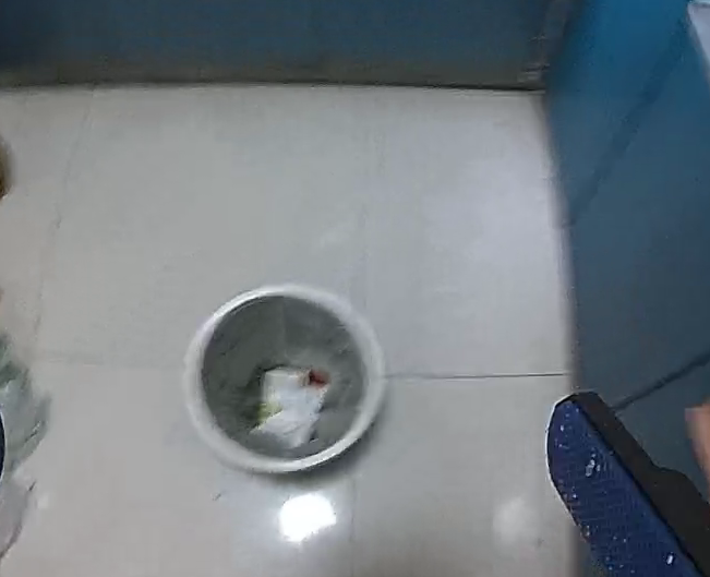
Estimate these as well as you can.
<question>Which of pixel [397, 197] and pixel [25, 481] is at the greater distance from the camera? Answer in JSON.</question>
<answer>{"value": "pixel [397, 197]"}</answer>
<question>How far away does pixel [468, 349] sit from the point where this was shot, in centimetres? Answer in JSON.</question>
<answer>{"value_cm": 111.0}</answer>
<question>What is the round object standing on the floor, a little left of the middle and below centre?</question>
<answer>It is an open waste bin with a pale rim.</answer>
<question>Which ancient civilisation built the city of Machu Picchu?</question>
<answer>Machu Picchu was built by the Inca, in the fifteenth century.</answer>
<question>At what distance from the camera does pixel [189, 328] appear, in centimetres? Answer in JSON.</question>
<answer>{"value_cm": 110.5}</answer>
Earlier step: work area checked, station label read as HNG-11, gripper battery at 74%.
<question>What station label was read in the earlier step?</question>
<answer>The station label was read as HNG-11.</answer>
<question>Need to know the nearer one: pixel [247, 41] or pixel [239, 458]. Answer in JSON.</question>
<answer>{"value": "pixel [239, 458]"}</answer>
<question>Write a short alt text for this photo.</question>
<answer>A round bin with a little rubbish inside stands on a shiny tiled floor beside blue panels.</answer>
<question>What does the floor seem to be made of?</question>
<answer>It seems to be made of smooth, glossy tiles.</answer>
